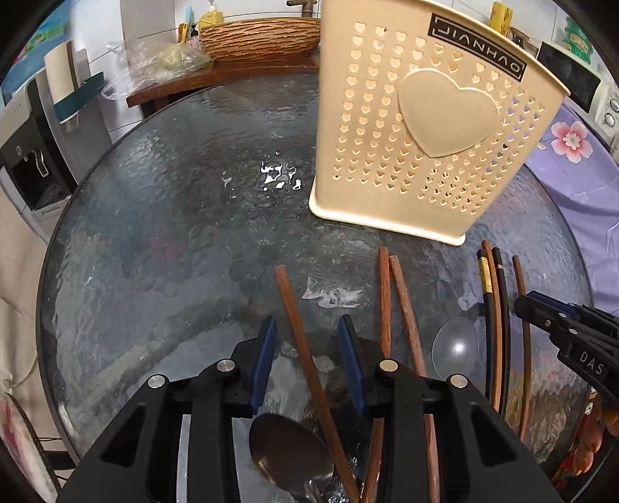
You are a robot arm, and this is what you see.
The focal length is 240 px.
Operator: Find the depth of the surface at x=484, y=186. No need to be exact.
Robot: approximately 12cm
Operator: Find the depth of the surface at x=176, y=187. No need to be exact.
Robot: approximately 19cm
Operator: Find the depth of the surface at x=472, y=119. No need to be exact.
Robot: approximately 8cm
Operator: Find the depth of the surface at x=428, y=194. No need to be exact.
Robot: approximately 14cm
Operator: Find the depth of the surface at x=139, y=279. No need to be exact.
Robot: approximately 14cm
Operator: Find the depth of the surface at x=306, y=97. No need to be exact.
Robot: approximately 32cm
